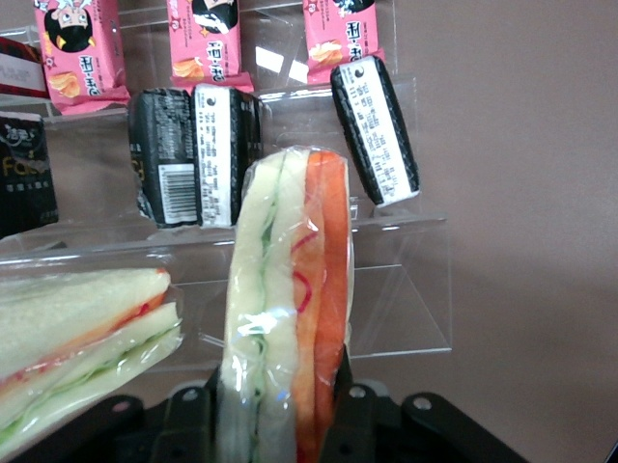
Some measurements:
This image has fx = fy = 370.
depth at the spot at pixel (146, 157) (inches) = 7.8
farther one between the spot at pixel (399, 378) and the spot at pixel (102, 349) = spot at pixel (399, 378)
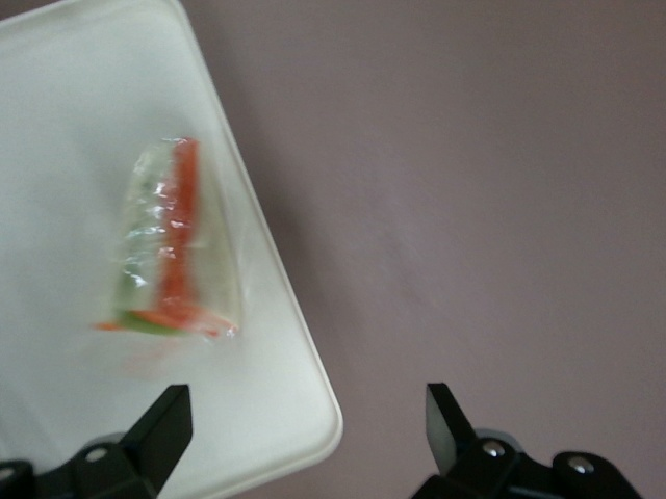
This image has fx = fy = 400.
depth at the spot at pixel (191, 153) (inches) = 11.3
